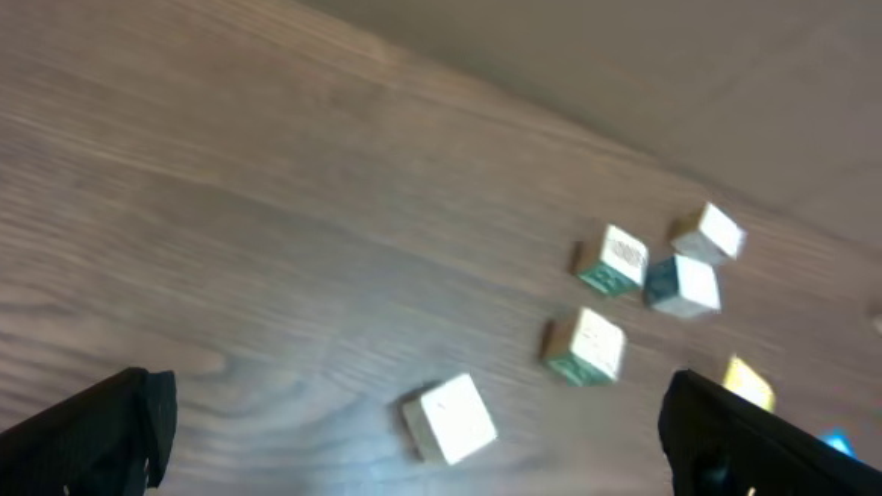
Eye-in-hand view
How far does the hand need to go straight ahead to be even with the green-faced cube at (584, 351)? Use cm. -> 14.2 centimeters
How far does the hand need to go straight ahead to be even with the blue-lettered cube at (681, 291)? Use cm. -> 19.2 centimeters
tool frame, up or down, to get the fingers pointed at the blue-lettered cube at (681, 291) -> down
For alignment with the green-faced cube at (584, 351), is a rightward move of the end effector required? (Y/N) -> Y
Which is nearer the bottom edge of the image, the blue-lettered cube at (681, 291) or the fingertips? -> the fingertips
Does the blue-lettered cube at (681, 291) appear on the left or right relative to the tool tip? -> right
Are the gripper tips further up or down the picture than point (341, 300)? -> down
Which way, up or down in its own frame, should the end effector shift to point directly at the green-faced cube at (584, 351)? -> down
